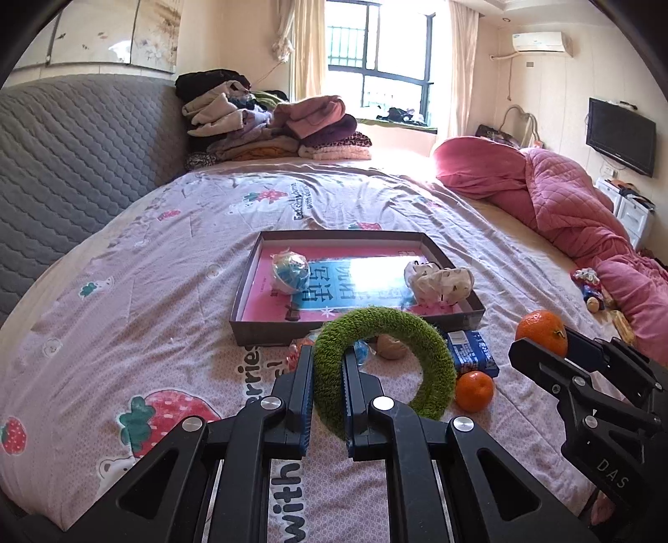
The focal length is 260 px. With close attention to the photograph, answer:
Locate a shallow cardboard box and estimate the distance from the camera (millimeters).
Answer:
(243, 291), 314 millimeters

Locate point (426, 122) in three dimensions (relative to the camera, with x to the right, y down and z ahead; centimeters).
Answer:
(130.0, -219.2, 276.8)

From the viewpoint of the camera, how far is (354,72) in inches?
98.02

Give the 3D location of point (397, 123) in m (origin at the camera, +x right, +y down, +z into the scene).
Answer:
(0.769, -1.859, 2.447)

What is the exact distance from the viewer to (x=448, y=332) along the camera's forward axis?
0.920 feet

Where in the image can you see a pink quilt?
(564, 196)

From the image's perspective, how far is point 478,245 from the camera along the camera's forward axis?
493mm

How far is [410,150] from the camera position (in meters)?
2.617

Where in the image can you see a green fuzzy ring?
(388, 320)

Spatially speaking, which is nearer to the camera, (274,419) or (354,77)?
(274,419)

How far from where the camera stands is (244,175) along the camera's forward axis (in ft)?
2.631

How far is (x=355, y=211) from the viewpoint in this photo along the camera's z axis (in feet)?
1.905

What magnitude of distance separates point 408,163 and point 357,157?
262mm

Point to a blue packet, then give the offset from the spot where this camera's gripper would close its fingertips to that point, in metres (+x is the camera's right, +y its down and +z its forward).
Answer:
(474, 353), offset (0.152, 0.036, 0.103)

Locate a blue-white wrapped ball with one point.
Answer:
(290, 274)

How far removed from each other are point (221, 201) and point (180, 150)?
787mm

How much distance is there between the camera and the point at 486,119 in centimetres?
229.9

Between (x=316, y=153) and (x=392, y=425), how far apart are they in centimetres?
127.1

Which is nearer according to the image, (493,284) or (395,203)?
(493,284)

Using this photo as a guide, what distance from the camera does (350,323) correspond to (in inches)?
4.70

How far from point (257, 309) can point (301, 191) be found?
45.7 centimetres

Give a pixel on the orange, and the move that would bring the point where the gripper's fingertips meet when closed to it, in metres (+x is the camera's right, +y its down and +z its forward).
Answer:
(539, 328), offset (0.116, -0.011, -0.024)

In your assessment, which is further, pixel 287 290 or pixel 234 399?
pixel 287 290
